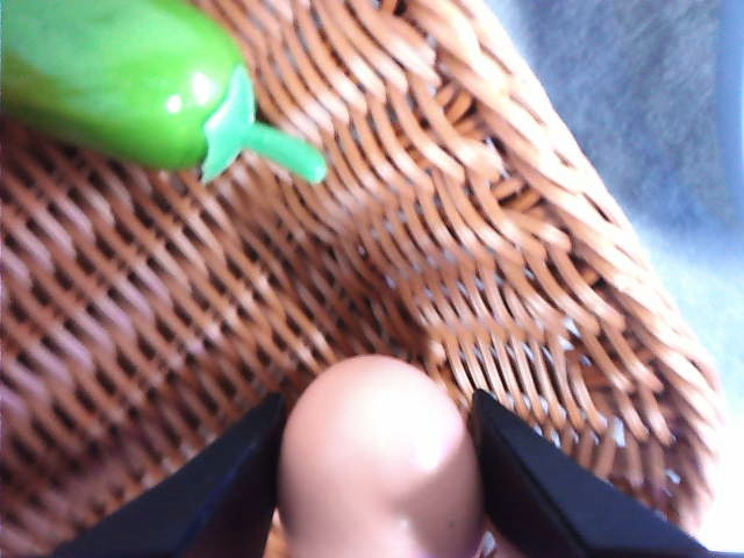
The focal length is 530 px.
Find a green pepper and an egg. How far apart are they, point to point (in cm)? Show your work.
Green pepper: pixel (143, 81), depth ~ 8.8 cm
Egg: pixel (380, 477), depth ~ 9.1 cm
Difference in the image plane ~ 7.7 cm
Depth difference = 9.1 - 8.8 = 0.3 cm
Total distance = sqrt(difference in the image plane**2 + depth difference**2) = sqrt(7.7**2 + 0.3**2) = 7.7 cm
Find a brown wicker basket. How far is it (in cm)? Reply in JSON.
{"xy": [463, 247], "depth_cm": 11.9}
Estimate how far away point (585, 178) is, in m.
0.100
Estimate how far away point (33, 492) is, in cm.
11.6
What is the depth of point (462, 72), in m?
0.093
